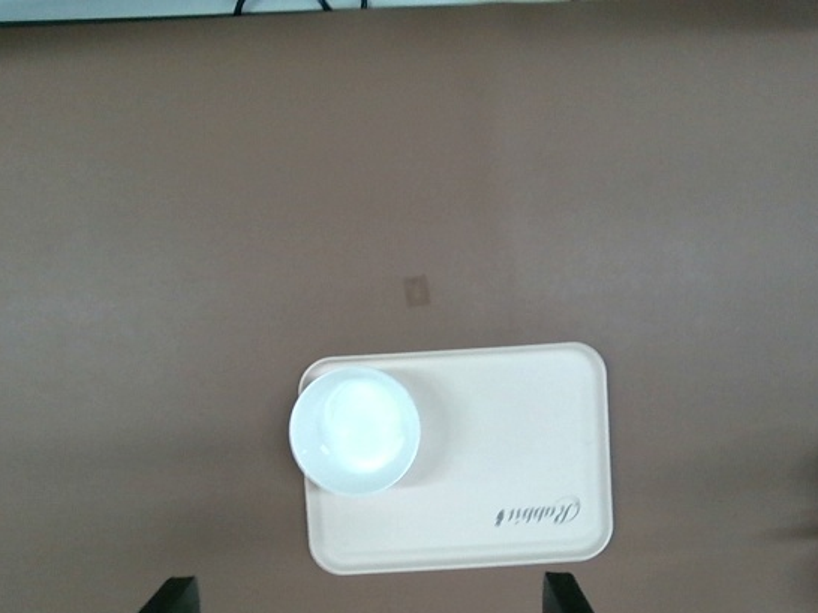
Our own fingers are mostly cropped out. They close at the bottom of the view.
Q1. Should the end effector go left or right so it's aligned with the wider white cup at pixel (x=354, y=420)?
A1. left

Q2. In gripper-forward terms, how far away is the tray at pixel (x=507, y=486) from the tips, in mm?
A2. 418 millimetres

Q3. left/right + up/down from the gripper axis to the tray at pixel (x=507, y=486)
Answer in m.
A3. right by 0.107 metres, then down by 0.096 metres

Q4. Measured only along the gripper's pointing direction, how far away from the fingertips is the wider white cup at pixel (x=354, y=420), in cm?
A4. 40.3 centimetres

